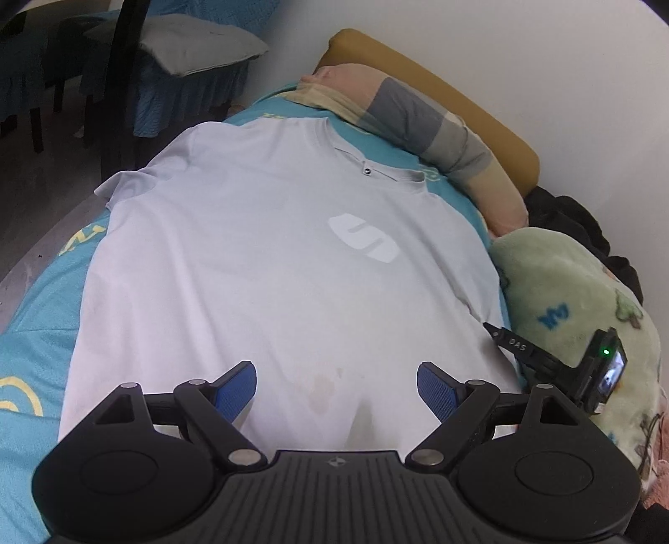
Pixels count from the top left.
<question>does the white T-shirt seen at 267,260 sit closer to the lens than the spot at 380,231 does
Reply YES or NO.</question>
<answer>YES</answer>
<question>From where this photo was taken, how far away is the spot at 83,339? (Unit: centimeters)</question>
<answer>14.5 cm</answer>
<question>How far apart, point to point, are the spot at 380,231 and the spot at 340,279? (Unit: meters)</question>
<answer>0.125 m</answer>
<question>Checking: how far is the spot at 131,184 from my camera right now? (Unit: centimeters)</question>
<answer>27.4 cm</answer>
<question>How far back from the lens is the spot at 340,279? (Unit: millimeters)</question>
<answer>307 mm</answer>
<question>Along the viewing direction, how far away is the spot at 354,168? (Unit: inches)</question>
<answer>18.2 in</answer>
